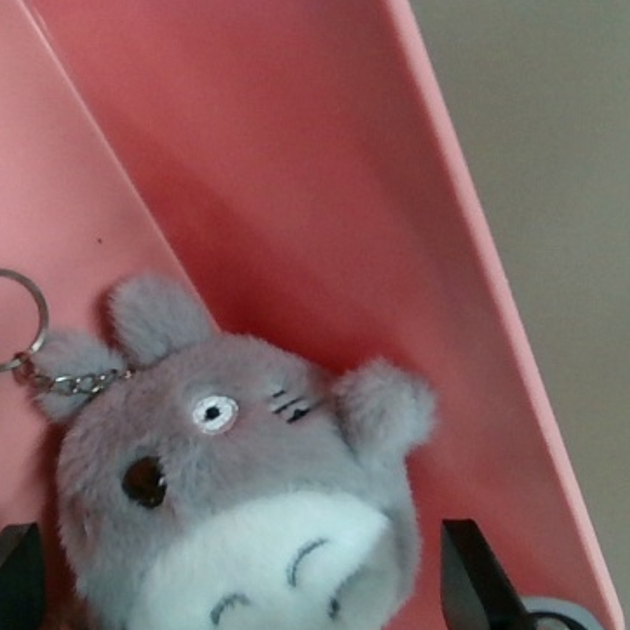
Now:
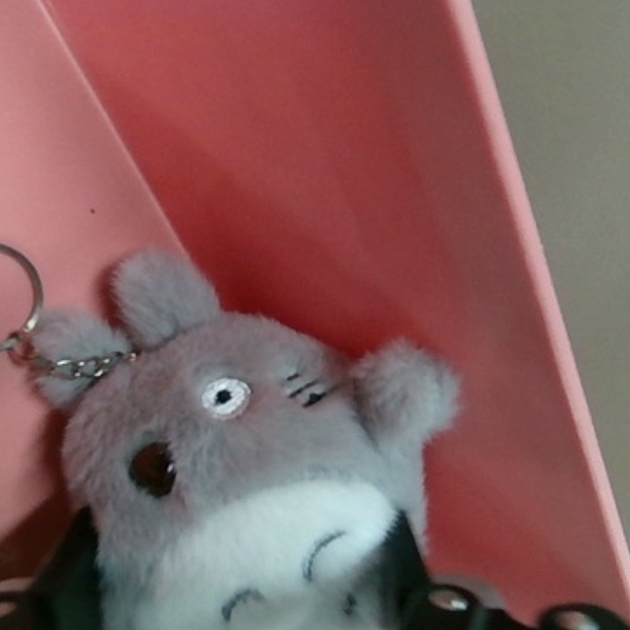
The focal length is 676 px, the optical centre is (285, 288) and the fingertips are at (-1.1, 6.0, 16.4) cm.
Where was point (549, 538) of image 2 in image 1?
[525, 542]
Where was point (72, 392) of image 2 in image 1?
[69, 407]
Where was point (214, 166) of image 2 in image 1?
[207, 191]
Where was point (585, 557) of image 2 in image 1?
[559, 559]
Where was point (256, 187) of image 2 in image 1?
[246, 214]
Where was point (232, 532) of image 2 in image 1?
[219, 541]
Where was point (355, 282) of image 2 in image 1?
[338, 304]
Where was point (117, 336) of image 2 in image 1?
[114, 355]
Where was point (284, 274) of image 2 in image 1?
[273, 295]
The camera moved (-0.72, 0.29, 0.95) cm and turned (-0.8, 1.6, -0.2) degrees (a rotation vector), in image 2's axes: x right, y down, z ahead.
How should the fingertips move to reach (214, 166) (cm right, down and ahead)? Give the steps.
Match in image 1: (207, 191)
Lens distortion: small
With the camera's turn undone = (207, 191) rotated by (0.8, -1.6, 0.2) degrees = (188, 181)
Parallax in x = 188 - 214 = -26 px
Pixels from centre = 188 - 285 = -97 px
Depth = (focal length · move right - pixels from centre · move ahead) / parallax = (676 · (-0.72) - (-97) · 0.95) / (-26) = (-486.72 - (-92.15)) / (-26) = -394.57 / (-26) = 15.2 cm
Right of the camera = (x - centre x) · depth / focal length = (214 - 285) · 15.2 / 676 = -1.6 cm
Down from the camera = (y - centre y) · depth / focal length = (166 - 288) · 15.2 / 676 = -2.7 cm
From the fingertips = (right, down, depth) - fingertips = (-1.6, -2.7, 15.2) - (-1.1, 6.0, 16.4) = (-0.5, -8.7, -1.2) cm
Between the fingers? no
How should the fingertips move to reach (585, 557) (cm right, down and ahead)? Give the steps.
Match in image 1: (559, 559)
Lens distortion: small
With the camera's turn undone = (559, 559) rotated by (0.8, -1.6, 0.2) degrees = (535, 546)
Parallax in x = 535 - 585 = -50 px
Pixels from centre = 535 - 285 = 250 px
Depth = (focal length · move right - pixels from centre · move ahead) / parallax = (676 · (-0.72) - 250 · 0.95) / (-50) = (-486.72 - 237.5) / (-50) = -724.22 / (-50) = 14.5 cm
Right of the camera = (x - centre x) · depth / focal length = (585 - 285) · 14.5 / 676 = 6.4 cm
Down from the camera = (y - centre y) · depth / focal length = (557 - 288) · 14.5 / 676 = 5.8 cm
From the fingertips = (right, down, depth) - fingertips = (6.4, 5.8, 14.5) - (-1.1, 6.0, 16.4) = (7.5, -0.2, -1.9) cm
Between the fingers? no
